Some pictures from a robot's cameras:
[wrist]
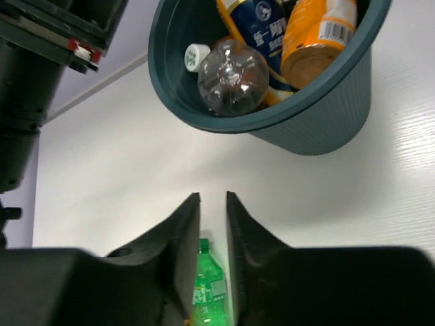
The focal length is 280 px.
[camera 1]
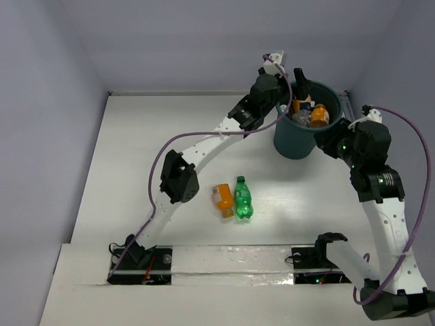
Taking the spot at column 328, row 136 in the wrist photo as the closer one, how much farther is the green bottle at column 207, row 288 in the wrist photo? 102 mm.
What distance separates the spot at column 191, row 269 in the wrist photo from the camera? 101 mm.
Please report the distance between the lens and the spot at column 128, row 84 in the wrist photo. 722 mm.
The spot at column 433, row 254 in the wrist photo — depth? 327 mm.
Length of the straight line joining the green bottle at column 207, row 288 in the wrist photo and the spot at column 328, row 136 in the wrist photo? 283 mm.
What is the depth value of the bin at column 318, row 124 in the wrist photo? 271 mm.
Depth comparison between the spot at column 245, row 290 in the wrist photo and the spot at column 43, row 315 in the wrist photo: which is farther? The spot at column 245, row 290 in the wrist photo.
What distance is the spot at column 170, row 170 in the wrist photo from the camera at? 582 mm.
